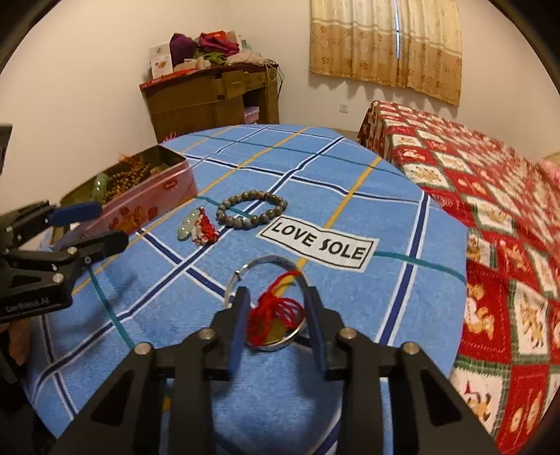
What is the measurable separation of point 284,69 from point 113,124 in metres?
1.620

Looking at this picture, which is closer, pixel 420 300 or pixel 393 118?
pixel 420 300

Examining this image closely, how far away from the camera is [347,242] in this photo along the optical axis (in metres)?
0.164

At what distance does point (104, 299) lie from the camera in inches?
5.44

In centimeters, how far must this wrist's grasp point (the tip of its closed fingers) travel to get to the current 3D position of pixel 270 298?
0.3

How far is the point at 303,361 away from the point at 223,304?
67 mm

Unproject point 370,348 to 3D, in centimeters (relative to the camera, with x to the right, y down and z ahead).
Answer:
(3.5, 4.0, 6.5)

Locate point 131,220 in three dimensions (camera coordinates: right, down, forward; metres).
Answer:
(-0.156, -0.020, 0.198)

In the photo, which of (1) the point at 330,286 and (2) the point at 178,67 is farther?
(2) the point at 178,67

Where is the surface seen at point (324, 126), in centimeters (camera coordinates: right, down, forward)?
(52.8, -116.7, 196.6)

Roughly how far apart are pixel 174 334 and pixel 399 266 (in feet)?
0.525

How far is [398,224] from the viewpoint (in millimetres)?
159

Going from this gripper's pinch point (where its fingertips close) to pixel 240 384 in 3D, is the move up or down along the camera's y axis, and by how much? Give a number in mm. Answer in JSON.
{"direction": "down", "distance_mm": 42}

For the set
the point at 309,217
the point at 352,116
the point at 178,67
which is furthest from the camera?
the point at 352,116

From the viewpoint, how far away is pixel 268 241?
0.592 ft

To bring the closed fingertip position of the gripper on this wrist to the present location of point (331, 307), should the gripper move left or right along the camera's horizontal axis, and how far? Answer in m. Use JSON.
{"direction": "right", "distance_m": 0.035}

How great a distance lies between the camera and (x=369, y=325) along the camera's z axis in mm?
110

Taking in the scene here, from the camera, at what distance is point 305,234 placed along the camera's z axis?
0.181 metres

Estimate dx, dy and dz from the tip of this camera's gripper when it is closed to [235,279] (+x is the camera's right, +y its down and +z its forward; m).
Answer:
(-0.029, -0.006, 0.026)

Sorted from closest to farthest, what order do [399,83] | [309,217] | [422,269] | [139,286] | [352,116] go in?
1. [422,269]
2. [139,286]
3. [309,217]
4. [399,83]
5. [352,116]

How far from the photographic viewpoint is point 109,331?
0.115 meters

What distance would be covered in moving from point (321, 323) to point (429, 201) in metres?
0.187

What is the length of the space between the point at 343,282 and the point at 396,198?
0.116m

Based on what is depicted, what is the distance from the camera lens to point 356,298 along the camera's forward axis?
0.413 ft

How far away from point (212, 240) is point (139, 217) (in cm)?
10.0

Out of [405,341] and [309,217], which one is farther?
[309,217]

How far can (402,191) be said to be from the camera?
0.202m
